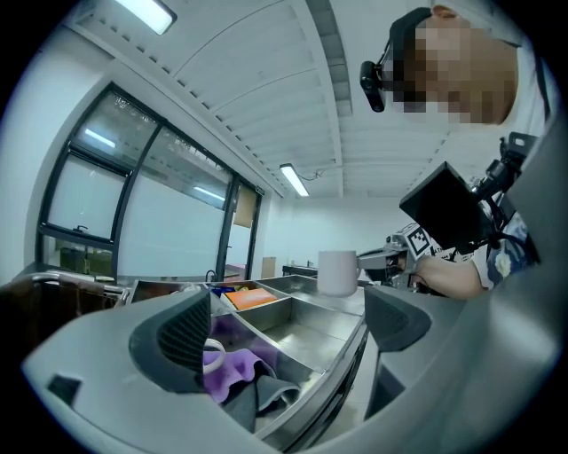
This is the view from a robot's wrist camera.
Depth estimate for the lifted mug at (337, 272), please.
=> approx. 0.24 meters
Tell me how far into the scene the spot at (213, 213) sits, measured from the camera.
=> approx. 2.22 meters
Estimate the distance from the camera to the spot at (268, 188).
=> approx. 3.24 meters
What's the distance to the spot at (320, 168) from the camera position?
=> approx. 2.56 meters
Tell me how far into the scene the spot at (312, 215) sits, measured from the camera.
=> approx. 3.58 meters
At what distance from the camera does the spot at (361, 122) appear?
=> approx. 1.36 meters
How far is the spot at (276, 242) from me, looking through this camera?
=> approx. 3.46 meters
